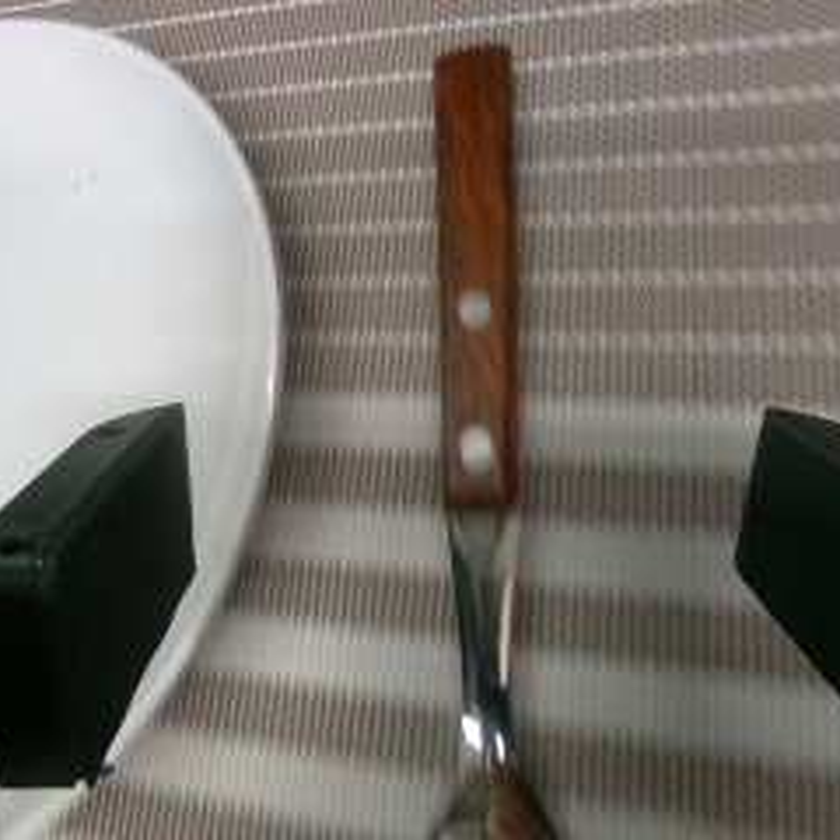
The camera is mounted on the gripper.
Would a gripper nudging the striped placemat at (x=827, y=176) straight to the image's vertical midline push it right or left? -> Left.
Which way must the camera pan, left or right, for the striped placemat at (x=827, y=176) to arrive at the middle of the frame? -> Right.
